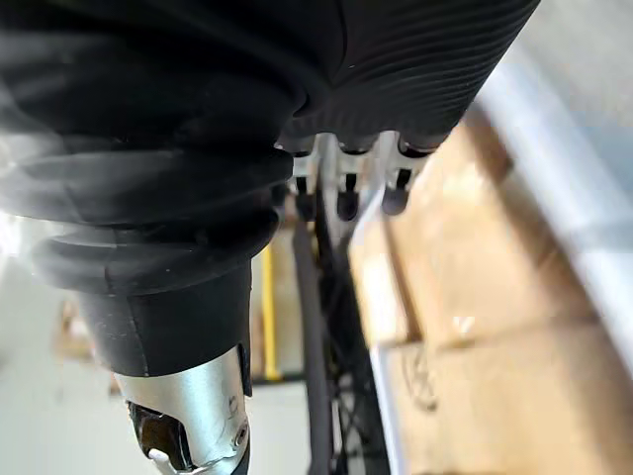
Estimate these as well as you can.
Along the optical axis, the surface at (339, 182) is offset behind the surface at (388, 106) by 6 cm.
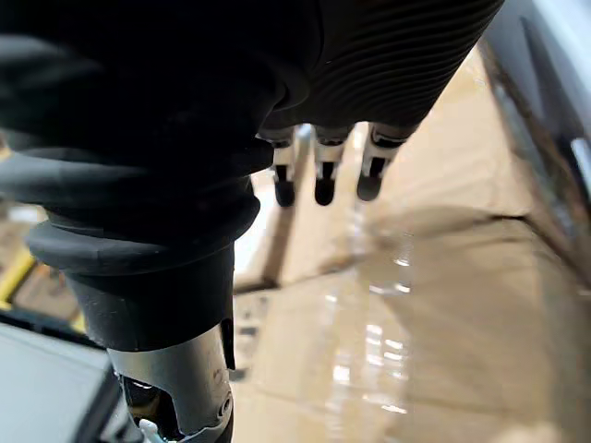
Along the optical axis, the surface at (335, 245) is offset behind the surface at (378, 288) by 4 cm.
